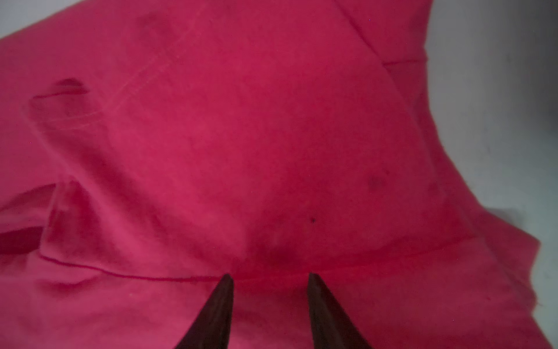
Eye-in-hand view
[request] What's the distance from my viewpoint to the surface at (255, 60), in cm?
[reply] Roughly 10.3 cm
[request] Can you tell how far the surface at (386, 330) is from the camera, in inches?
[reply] Roughly 3.9 in
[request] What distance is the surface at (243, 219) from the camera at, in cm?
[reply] Roughly 10.6 cm
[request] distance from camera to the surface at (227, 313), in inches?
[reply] Roughly 3.1 in
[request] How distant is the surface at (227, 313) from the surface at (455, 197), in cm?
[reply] Roughly 12.1 cm
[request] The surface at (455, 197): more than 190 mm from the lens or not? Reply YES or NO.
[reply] NO
